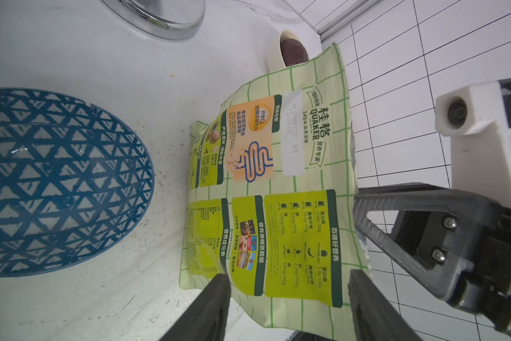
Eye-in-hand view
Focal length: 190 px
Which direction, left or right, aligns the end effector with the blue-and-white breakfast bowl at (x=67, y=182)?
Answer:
left
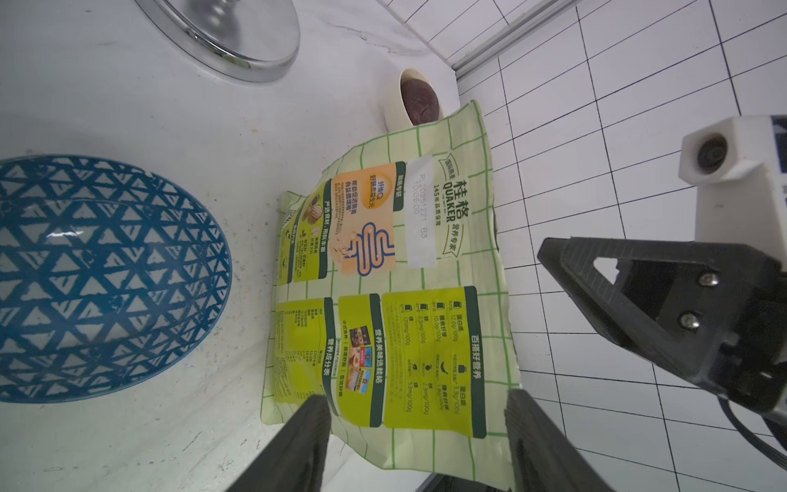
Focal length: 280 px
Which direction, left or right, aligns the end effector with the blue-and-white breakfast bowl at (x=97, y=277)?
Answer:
left
